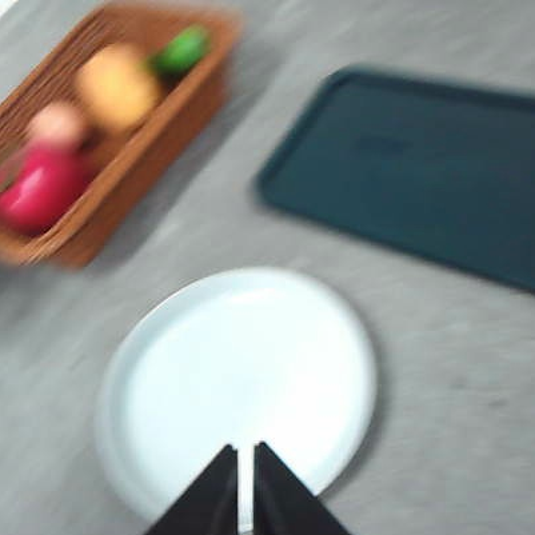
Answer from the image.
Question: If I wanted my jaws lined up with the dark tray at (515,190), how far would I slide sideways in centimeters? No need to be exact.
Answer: Right 19 cm

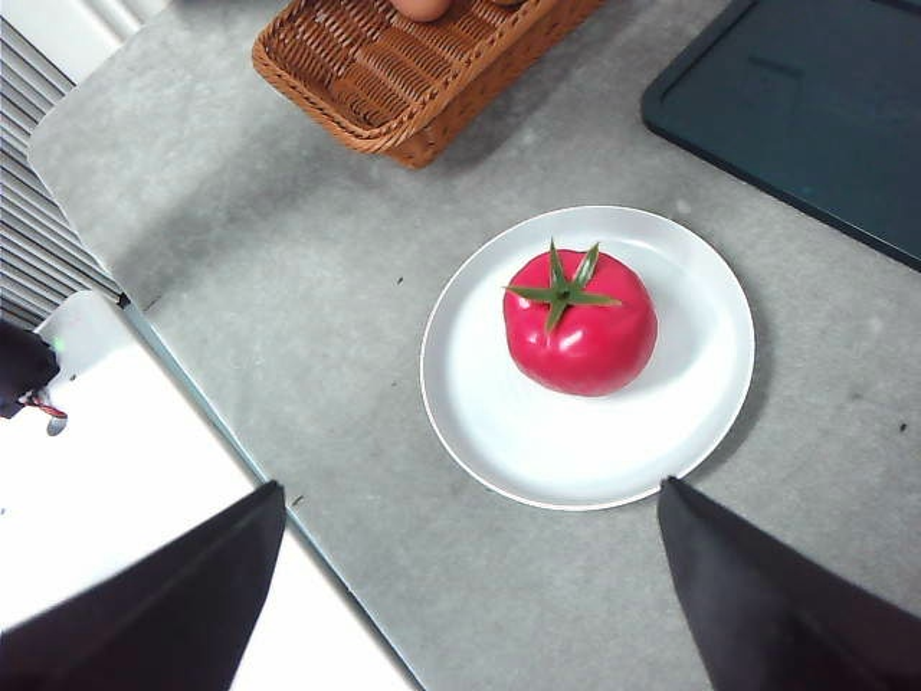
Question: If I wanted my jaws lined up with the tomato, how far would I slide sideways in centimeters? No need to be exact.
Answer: Right 5 cm

